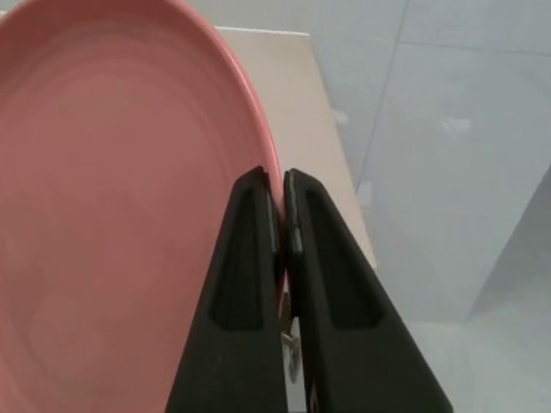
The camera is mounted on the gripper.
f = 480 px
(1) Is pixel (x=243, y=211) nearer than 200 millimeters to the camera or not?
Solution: yes
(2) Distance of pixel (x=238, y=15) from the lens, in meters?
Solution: ~0.876 meters
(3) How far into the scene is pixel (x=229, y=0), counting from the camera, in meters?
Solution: ~0.859 meters
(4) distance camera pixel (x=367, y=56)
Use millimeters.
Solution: ~941 millimeters
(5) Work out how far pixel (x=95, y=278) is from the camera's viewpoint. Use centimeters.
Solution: ~16.7 centimeters
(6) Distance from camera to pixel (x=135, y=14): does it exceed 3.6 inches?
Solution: yes
